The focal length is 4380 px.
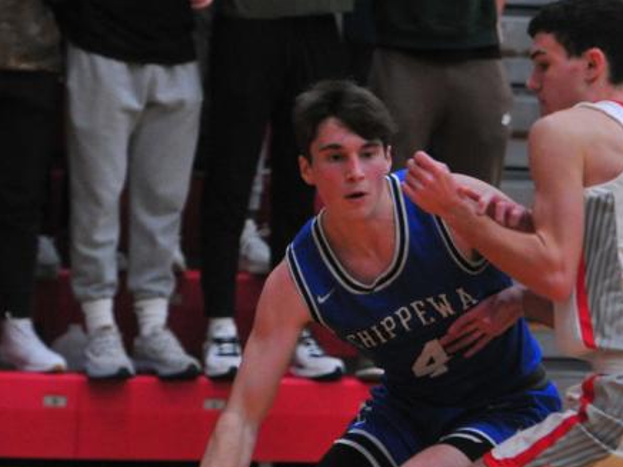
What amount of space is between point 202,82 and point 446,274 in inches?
261

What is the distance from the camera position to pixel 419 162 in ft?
30.1

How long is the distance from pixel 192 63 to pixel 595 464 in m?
6.71

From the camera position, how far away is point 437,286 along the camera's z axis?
10.2 m

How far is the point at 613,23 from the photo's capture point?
9.57m

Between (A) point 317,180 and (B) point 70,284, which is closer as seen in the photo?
(A) point 317,180

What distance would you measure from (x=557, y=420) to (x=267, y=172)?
28.9 ft

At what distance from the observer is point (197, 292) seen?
17.0m

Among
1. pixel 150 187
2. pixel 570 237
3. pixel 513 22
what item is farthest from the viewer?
pixel 513 22

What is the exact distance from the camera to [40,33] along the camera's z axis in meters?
15.5

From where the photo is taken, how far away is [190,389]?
15988 mm

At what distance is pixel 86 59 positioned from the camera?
1548 cm

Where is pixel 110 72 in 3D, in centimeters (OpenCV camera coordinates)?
(-71, -57, 1544)

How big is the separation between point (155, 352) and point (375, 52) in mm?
1351

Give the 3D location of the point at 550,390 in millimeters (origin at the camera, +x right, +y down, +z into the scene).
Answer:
(586, 385, 10719)

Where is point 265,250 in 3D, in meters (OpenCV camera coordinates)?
(-0.18, 0.07, 16.99)

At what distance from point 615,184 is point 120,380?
264 inches

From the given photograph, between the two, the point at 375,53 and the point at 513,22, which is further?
the point at 513,22

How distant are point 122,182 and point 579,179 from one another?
6.55m

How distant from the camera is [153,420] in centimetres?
1600

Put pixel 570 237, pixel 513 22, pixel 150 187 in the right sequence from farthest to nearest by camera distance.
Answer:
pixel 513 22 > pixel 150 187 > pixel 570 237

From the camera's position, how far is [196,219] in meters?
18.2

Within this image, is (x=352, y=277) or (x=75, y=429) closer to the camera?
(x=352, y=277)
